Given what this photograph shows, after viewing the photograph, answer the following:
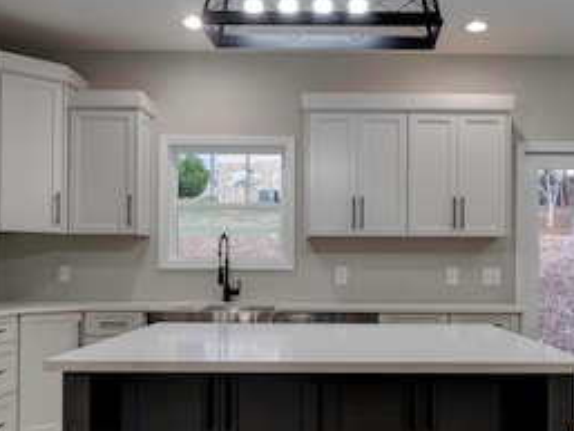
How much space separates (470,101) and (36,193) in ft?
9.58

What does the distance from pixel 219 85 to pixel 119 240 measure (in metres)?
1.33

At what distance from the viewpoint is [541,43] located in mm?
4380

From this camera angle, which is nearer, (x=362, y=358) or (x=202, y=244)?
(x=362, y=358)

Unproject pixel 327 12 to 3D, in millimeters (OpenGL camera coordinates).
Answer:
(149, 692, -2266)

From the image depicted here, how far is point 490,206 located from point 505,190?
155 millimetres

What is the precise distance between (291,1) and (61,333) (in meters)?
2.66

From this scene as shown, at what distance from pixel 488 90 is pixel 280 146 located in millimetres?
1567

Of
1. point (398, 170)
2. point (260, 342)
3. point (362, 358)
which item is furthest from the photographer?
point (398, 170)

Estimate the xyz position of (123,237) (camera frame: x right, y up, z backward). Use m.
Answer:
(-1.16, -0.18, -4.74)

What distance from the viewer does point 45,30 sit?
4.50m

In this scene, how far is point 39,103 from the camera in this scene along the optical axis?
437cm

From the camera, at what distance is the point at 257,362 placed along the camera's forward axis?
170 centimetres

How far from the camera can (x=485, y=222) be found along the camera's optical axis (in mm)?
4276

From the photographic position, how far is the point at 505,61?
4.65m

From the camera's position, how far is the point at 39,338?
154 inches

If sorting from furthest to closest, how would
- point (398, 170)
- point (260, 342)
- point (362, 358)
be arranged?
point (398, 170), point (260, 342), point (362, 358)

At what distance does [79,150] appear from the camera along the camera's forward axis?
451cm

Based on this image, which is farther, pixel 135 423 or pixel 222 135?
pixel 222 135

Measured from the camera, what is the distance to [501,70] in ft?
15.2

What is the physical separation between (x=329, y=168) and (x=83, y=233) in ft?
5.74

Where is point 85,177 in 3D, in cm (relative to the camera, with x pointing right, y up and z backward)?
(-133, 24, -449)
